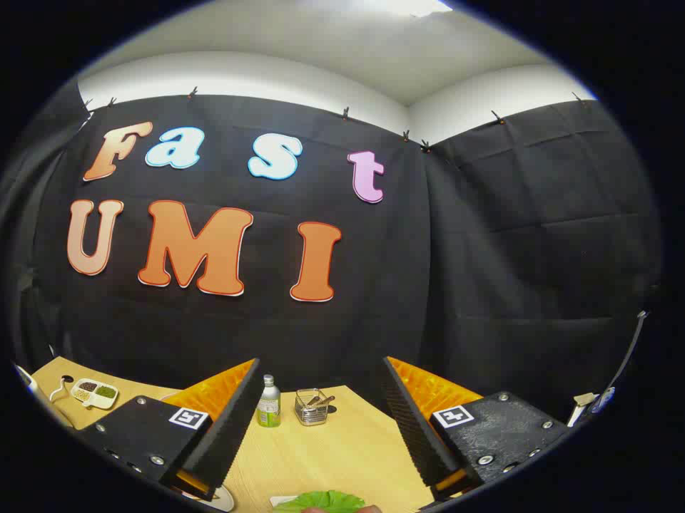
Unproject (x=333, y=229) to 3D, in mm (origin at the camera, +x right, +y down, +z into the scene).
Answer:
(-31, -112, 821)

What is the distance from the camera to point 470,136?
91.0 centimetres

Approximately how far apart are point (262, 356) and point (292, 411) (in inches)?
9.20

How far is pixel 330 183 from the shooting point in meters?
0.851

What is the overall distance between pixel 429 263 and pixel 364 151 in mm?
663

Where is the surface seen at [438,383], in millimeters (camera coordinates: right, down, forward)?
(51, 74, 96)

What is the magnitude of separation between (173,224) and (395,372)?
2.458 feet

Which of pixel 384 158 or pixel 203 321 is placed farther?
pixel 384 158

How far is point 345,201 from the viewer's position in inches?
34.19

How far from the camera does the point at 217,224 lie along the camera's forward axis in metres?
0.644

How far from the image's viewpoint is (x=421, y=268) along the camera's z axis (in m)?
0.992

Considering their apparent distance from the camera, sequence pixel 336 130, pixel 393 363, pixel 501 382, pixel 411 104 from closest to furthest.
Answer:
pixel 393 363
pixel 501 382
pixel 336 130
pixel 411 104

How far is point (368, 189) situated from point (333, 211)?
0.706 feet

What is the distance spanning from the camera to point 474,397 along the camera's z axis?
7.7 centimetres

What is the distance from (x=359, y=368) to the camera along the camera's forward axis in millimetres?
794

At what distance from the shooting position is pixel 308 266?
763 mm

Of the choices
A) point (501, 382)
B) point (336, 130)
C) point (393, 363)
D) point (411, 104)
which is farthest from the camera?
point (411, 104)

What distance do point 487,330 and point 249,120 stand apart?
133.9 cm

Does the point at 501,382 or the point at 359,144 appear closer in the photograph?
the point at 501,382

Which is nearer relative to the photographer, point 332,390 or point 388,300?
point 332,390

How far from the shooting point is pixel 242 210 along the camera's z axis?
68.7cm

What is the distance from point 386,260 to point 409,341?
41.3 cm

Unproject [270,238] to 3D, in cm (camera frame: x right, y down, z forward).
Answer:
(-22.9, -6.8, 71.8)
